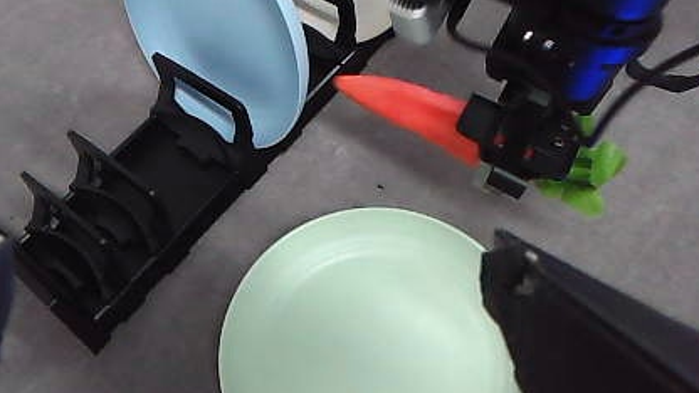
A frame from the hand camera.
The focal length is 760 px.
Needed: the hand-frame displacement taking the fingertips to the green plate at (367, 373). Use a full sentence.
The end effector reaches the green plate with its fingertips after moving 3.0in to the right, 10.6in down and 11.6in forward.
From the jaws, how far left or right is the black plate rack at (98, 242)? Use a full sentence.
The TCP must translate sideways to align with the black plate rack, by 4.3in to the left.
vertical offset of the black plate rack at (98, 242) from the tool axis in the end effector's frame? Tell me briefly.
You'd move 8.4in down.
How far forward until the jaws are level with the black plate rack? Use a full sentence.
The remaining forward travel before the fingers are even with the black plate rack is 14.4in.
